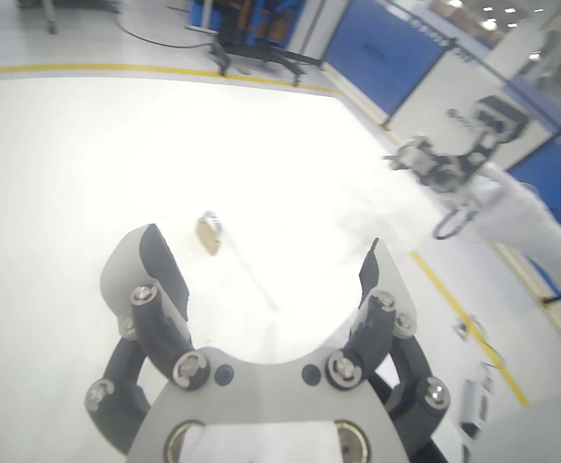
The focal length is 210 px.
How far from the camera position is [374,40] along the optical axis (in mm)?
2578

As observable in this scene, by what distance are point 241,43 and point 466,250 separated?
3.114 meters

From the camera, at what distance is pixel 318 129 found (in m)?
0.613

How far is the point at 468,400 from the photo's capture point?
3.389 feet

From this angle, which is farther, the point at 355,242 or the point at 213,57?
the point at 213,57

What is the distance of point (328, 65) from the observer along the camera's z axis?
316.8 centimetres

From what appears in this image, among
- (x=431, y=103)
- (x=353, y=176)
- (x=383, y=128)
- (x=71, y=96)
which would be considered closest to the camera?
(x=71, y=96)

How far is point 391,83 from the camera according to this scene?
2620 millimetres

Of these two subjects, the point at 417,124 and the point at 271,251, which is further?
the point at 417,124

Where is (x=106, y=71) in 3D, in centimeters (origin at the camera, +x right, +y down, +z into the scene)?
(-121.7, -117.5, 142.3)

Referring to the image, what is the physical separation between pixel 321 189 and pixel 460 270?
2.057 metres

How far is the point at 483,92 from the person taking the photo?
6.425 feet

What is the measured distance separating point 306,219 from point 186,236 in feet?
0.707

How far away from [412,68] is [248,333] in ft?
11.358

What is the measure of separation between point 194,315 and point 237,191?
0.691 feet

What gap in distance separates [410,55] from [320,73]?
1305 millimetres

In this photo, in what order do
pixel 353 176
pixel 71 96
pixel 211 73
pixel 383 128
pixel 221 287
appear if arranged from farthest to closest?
pixel 383 128, pixel 211 73, pixel 353 176, pixel 71 96, pixel 221 287

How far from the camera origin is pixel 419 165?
29.4 cm

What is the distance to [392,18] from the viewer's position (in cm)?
232.8

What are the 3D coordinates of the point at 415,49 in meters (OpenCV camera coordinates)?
(1.694, -2.154, 2.287)

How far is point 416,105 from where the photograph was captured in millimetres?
2501

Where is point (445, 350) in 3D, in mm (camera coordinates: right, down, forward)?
(1061, 727, 1212)
